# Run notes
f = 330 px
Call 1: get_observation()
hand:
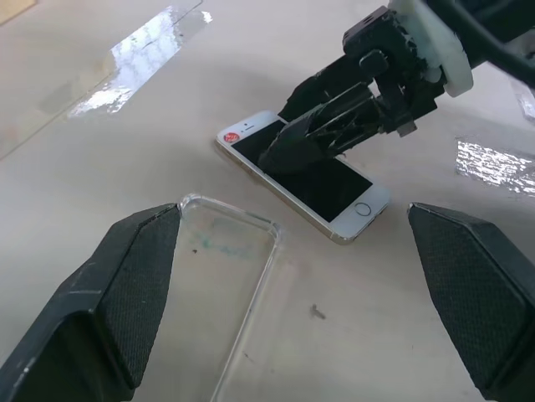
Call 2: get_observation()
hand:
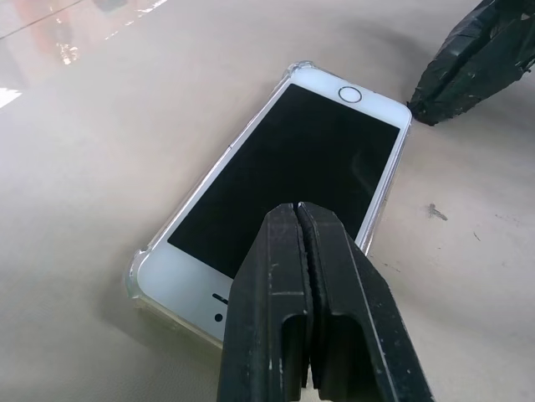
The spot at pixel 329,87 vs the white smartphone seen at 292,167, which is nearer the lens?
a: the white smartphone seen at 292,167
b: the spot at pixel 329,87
a
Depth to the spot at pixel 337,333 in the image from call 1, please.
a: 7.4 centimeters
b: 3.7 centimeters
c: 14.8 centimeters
c
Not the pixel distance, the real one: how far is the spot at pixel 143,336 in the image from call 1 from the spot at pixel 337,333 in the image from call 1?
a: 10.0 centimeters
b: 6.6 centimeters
a
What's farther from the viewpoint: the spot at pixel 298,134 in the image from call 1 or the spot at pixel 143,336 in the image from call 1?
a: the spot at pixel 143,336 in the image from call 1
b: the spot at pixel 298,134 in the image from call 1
b
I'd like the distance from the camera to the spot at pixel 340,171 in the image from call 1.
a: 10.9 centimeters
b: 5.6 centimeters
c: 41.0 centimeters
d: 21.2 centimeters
d
